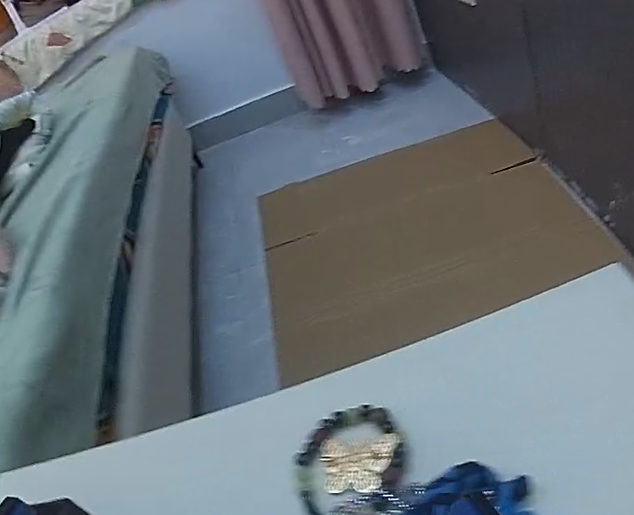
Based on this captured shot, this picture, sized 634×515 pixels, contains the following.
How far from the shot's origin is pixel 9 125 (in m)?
0.88

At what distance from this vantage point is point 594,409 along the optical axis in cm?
22.4

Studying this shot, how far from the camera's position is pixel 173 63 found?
1.58m

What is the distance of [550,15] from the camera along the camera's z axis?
0.83m

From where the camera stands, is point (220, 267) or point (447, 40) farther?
point (447, 40)

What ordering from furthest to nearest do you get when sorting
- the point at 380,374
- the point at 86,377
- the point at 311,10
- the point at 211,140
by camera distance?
the point at 211,140 > the point at 311,10 > the point at 86,377 > the point at 380,374

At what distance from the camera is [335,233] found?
1.17m

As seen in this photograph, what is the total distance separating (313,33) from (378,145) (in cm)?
39.7

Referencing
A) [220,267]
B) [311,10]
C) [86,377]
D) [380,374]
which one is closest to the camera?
[380,374]

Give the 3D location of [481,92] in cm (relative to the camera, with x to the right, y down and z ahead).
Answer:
(46.7, -47.2, 137.5)

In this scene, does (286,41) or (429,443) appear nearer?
(429,443)

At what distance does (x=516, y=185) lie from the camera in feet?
3.63

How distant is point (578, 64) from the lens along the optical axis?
82.0cm

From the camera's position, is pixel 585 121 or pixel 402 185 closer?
pixel 585 121

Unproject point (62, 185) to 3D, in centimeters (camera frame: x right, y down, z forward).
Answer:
(-37.4, -12.0, 71.3)

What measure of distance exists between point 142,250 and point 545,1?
86.6 centimetres

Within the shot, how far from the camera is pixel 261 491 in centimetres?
25.0

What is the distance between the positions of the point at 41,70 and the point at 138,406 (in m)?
1.39

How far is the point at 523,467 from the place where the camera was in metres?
0.22

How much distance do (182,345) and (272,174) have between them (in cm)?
75.7

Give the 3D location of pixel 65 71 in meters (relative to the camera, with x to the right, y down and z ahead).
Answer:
(-0.792, -0.647, 1.507)

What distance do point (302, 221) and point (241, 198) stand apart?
263 mm

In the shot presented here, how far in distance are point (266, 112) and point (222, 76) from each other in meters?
0.19
